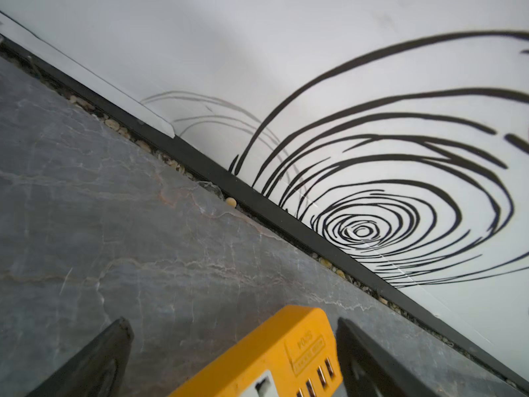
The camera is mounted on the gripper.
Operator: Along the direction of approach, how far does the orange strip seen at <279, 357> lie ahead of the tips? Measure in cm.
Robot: 2.1 cm
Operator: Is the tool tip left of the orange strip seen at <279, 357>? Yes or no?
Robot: yes
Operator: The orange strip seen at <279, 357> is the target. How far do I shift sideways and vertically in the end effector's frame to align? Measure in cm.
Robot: 2.9 cm right; 5.5 cm down
